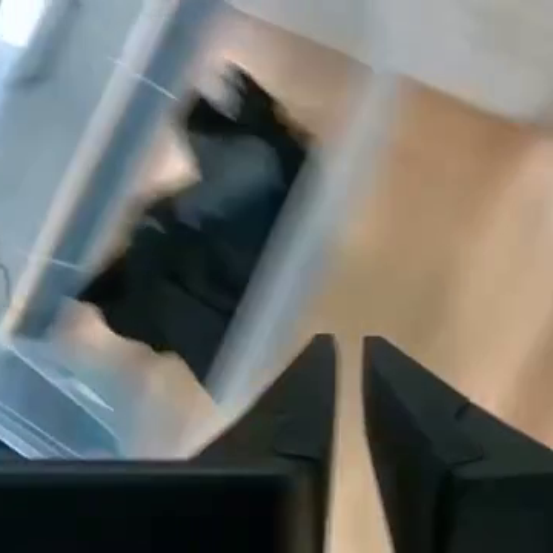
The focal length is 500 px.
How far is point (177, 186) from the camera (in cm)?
37.8
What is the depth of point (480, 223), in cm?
32.5
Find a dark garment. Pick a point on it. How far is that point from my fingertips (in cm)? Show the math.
Where the fingertips would meet: pixel (347, 367), depth ≈ 11.0 cm
Dark garment: pixel (197, 252), depth ≈ 36.2 cm
Forward = object depth - fingertip depth = 36.2 - 11.0 = 25.2 cm
Right of the fingertips ≈ -8.6 cm
Down from the fingertips ≈ -3.9 cm
Total distance = √(forward² + right² + down²) = √(25.2² + (-8.6)² + (-3.9)²) = 26.9 cm
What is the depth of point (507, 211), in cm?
32.2
